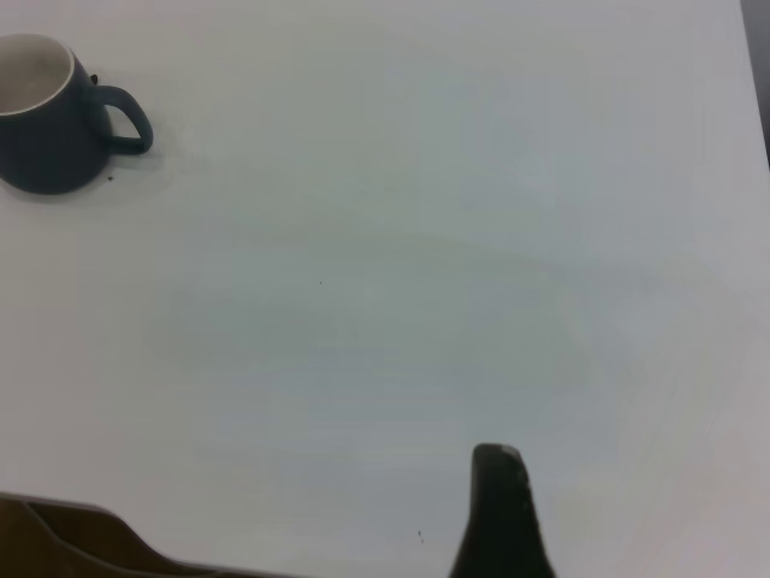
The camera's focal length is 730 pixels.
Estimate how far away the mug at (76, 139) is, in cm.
55.0
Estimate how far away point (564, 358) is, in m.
0.505
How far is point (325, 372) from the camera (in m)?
0.496
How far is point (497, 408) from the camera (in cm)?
48.6
